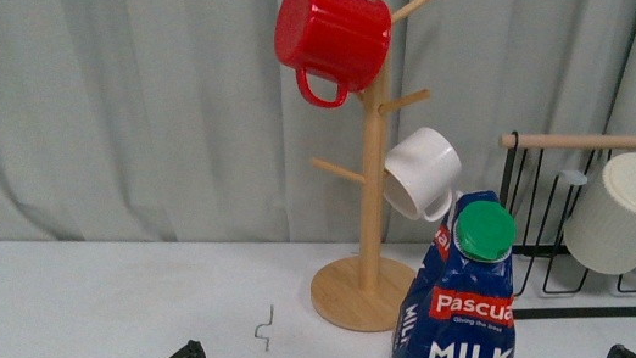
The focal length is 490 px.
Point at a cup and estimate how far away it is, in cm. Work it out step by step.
Pixel: (332, 37)
Edges: (275, 28), (382, 63)
Apparent size = sqrt((382 - 275)^2 + (63 - 28)^2) = 113 px
Physical size ≈ 8.8 cm
Depth = focal length * physical size / apparent size = 490 * 8.8 / 113 = 38.2 cm
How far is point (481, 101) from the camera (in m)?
0.506
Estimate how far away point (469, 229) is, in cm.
24.6
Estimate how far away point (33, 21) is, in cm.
44.9
